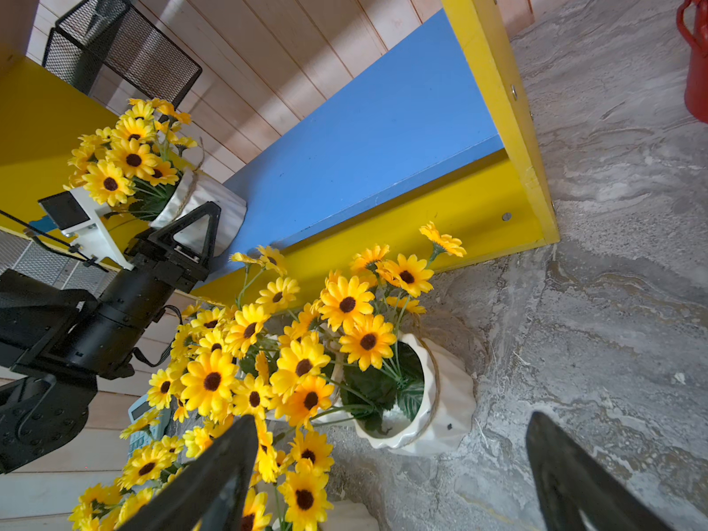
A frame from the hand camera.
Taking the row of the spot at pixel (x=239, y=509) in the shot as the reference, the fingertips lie above it.
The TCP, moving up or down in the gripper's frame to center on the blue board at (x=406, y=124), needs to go 7.2 cm up.
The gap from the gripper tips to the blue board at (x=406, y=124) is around 23.5 cm.
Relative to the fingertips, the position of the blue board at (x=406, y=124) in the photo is higher.
